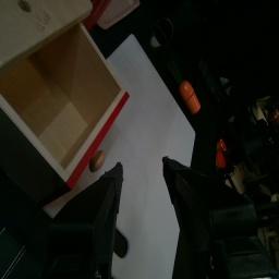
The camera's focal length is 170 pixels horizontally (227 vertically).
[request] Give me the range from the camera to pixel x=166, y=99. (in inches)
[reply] 17.4 in
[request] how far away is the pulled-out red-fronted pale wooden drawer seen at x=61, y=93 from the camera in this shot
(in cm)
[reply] 24.2 cm
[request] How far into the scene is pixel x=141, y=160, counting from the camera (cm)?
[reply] 32.0 cm
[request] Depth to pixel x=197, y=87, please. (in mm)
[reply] 607 mm
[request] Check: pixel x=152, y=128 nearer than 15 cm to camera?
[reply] No
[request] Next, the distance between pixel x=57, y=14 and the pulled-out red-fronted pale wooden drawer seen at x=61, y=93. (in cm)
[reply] 10.2 cm
